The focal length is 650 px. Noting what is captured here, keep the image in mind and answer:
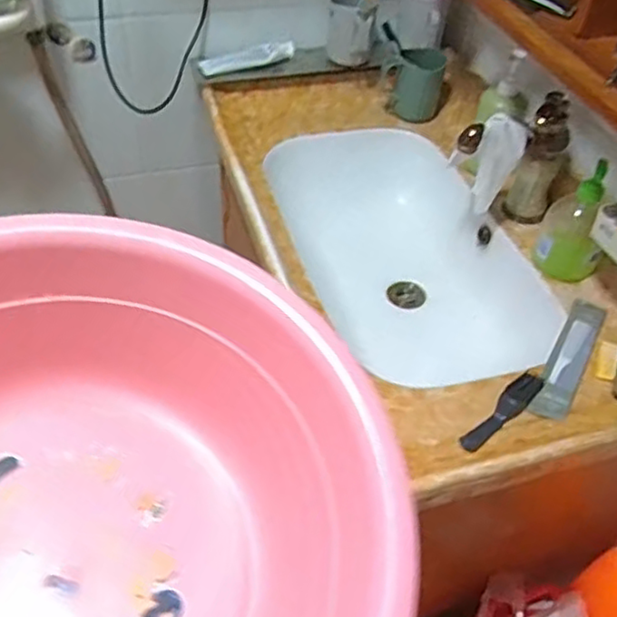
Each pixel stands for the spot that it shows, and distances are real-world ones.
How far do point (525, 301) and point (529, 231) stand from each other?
0.106m

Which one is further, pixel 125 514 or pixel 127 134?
pixel 127 134

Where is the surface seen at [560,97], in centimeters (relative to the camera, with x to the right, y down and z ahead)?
(33.4, -28.0, 86.8)

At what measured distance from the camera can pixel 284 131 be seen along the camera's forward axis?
1.179 metres

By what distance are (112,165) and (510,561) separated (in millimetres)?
1035

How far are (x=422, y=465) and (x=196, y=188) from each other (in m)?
0.879

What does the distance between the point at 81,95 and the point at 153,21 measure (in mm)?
198

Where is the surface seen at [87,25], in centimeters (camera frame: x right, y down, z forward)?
(-37.7, -48.3, 111.8)

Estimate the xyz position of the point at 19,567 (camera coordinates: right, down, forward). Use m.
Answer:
(-0.246, 0.220, 0.556)

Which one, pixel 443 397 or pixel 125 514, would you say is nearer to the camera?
pixel 125 514

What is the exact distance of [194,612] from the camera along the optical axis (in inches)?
21.20

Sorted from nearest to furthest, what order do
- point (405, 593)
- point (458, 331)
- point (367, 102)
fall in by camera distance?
point (405, 593) → point (458, 331) → point (367, 102)

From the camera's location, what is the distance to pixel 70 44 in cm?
111.8

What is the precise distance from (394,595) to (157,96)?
1.011m

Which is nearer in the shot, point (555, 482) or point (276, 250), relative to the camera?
point (276, 250)

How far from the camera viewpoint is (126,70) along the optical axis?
45.20 inches

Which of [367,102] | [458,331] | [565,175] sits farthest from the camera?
[367,102]

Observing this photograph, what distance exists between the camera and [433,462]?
70.1 centimetres

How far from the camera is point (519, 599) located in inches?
37.87

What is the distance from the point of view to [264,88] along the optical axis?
1200 millimetres

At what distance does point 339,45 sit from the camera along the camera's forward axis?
3.903 feet

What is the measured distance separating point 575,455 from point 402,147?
0.632 m

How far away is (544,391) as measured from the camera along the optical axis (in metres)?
0.786
